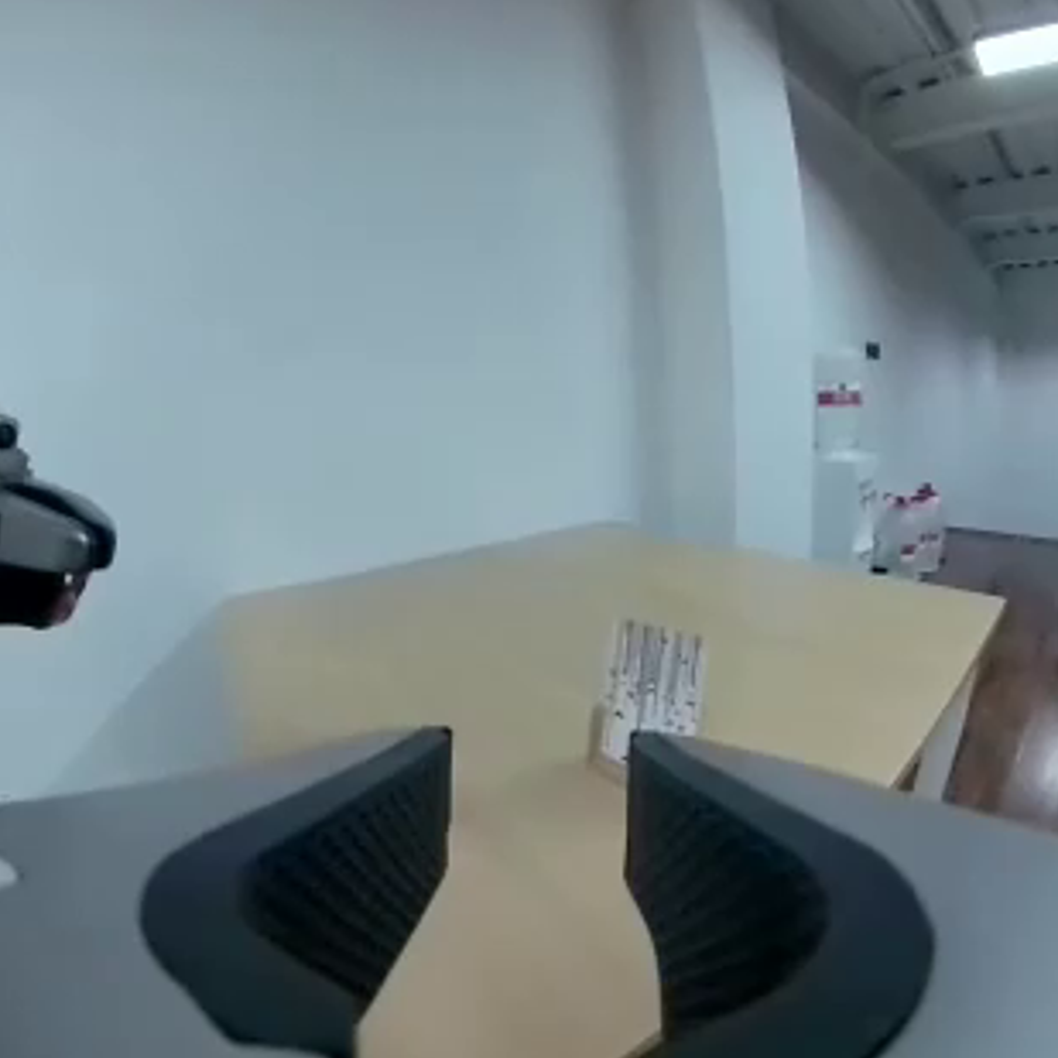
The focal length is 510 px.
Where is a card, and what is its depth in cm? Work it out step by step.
Position in the image: (652, 676)
Edge pixels: (608, 689), (700, 705)
Size in pixels = √((700 - 608)² + (705 - 689)²) = 93 px
Actual size ≈ 8.1 cm
Distance from the camera = focal length · actual size / size in pixels = 510 · 8.1 / 93 = 44.4 cm
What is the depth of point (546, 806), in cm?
39.3
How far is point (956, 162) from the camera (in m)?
3.166
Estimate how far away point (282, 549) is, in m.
1.017
